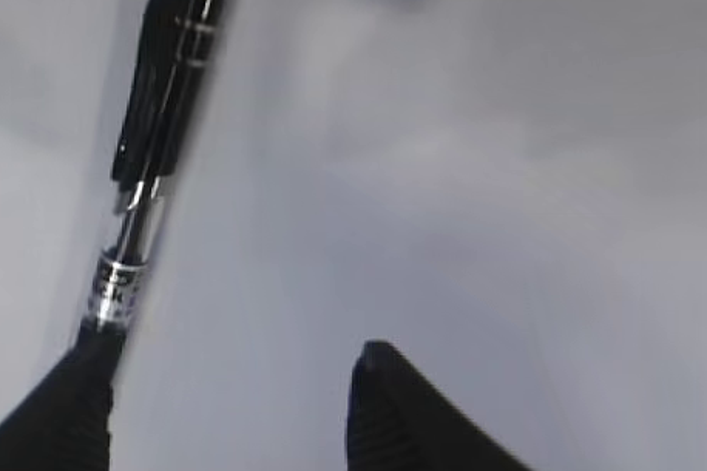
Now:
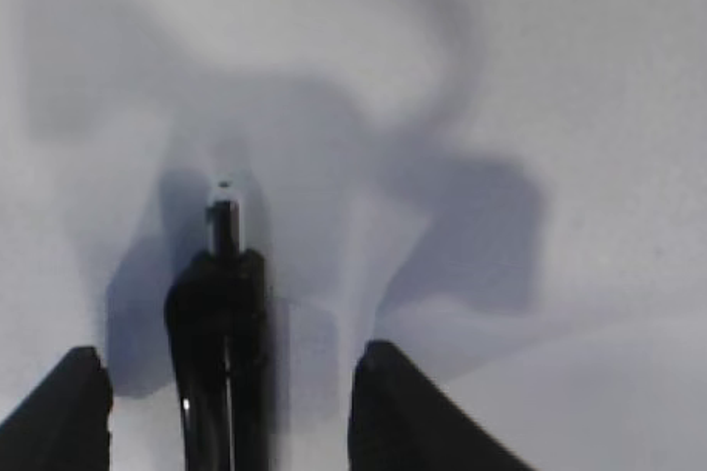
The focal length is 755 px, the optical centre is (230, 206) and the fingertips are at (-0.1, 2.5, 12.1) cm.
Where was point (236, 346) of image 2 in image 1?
[188, 41]
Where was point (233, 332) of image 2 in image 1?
[190, 30]
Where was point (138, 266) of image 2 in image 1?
out of view
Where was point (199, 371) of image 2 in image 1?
[155, 55]
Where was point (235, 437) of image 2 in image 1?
[163, 114]
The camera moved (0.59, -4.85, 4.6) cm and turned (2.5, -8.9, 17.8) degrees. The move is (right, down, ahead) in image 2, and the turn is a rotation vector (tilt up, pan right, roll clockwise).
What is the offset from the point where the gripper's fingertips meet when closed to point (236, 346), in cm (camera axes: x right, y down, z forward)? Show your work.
Same point in image 1: (188, 41)
Lens distortion: small
Corrected for the turn = (188, 41) rotated by (-2.5, 8.9, -17.8) degrees = (261, 77)
Shift in y = 77 - 346 = -269 px
Pixels from centre = 77 - 206 = -129 px
Depth = (focal length * move down - pixels from centre * move ahead) / shift = (755 * (-4.85) - (-129) * 4.6) / (-269) = (-3661.75 - (-593.4)) / (-269) = -3068.35 / (-269) = 11.4 cm
Right of the camera = (x - centre x) * depth / focal length = (236 - 230) * 11.4 / 755 = 0.1 cm
Down from the camera = (y - centre y) * depth / focal length = (346 - 206) * 11.4 / 755 = 2.1 cm
Offset = (right, down, depth) - fingertips = (0.1, 2.1, 11.4) - (-0.1, 2.5, 12.1) = (0.2, -0.4, -0.7) cm
Between the fingers? yes
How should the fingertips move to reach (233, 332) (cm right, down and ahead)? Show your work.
Same point in image 1: (190, 30)
Lens distortion: small
Corrected for the turn = (190, 30) rotated by (-2.5, 8.9, -17.8) degrees = (259, 67)
Shift in y = 67 - 332 = -265 px
Pixels from centre = 67 - 206 = -139 px
Depth = (focal length * move down - pixels from centre * move ahead) / shift = (755 * (-4.85) - (-139) * 4.6) / (-265) = (-3661.75 - (-639.4)) / (-265) = -3022.35 / (-265) = 11.4 cm
Right of the camera = (x - centre x) * depth / focal length = (233 - 230) * 11.4 / 755 = 0.0 cm
Down from the camera = (y - centre y) * depth / focal length = (332 - 206) * 11.4 / 755 = 1.9 cm
Offset = (right, down, depth) - fingertips = (0.0, 1.9, 11.4) - (-0.1, 2.5, 12.1) = (0.1, -0.6, -0.7) cm
Between the fingers? yes
